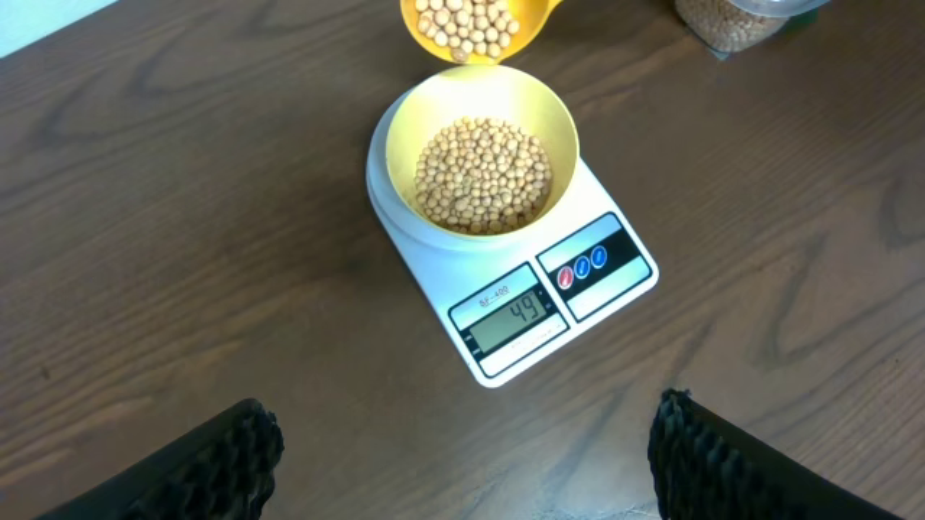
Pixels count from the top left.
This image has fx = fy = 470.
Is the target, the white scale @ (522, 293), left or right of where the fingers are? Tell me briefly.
Right, I think.
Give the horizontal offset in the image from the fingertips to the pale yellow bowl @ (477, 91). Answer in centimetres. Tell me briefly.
About 0.8cm right.
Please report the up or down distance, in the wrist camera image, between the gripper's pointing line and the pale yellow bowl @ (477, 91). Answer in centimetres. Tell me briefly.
Around 3.5cm up, I think.
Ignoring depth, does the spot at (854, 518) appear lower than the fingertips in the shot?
Yes.
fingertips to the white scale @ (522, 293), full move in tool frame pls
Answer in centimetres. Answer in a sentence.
The gripper should go 4.0cm right, 9.2cm down and 21.3cm forward.
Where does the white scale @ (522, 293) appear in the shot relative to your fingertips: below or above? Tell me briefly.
In the shot, the white scale @ (522, 293) is above the fingertips.
